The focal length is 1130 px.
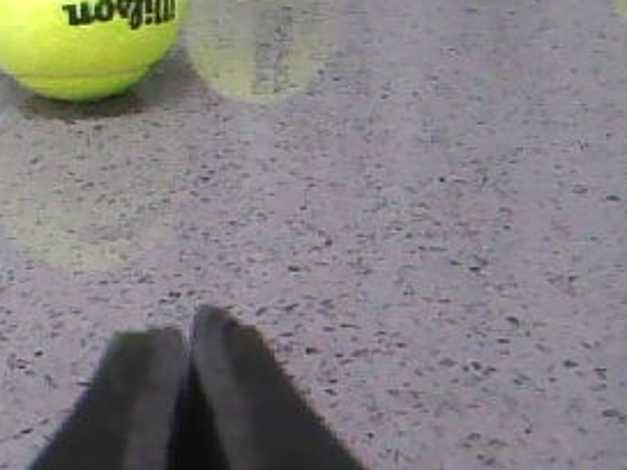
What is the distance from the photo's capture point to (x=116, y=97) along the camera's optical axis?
0.38 m

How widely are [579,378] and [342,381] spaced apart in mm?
51

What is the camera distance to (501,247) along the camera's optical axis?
30.1cm

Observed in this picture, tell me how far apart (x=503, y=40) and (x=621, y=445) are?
0.23 m

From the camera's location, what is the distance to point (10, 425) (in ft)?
0.76

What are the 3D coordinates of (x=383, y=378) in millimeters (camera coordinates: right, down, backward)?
(15, 31, -251)

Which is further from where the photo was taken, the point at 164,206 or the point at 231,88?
the point at 231,88

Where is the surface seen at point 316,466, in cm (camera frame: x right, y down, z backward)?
(0.0, 1.8, -9.0)

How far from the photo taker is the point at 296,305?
27.3cm

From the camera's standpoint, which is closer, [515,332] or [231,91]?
[515,332]

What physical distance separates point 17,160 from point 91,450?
0.26 metres

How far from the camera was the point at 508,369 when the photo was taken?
10.09 inches

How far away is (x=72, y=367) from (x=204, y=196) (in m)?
0.08

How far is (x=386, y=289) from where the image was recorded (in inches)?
11.06

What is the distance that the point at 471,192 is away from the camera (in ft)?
1.07

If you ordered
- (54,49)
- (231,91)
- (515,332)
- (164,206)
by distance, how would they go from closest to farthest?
(515,332)
(164,206)
(54,49)
(231,91)

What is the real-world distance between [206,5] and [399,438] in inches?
10.72

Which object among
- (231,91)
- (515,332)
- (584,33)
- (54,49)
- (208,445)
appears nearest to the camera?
(208,445)

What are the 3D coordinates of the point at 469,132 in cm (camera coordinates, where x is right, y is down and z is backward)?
(4.8, -3.2, -36.1)

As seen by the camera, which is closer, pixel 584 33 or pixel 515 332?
pixel 515 332

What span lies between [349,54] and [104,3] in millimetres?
113

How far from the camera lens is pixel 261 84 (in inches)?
15.40

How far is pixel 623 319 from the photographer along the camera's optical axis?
0.903ft
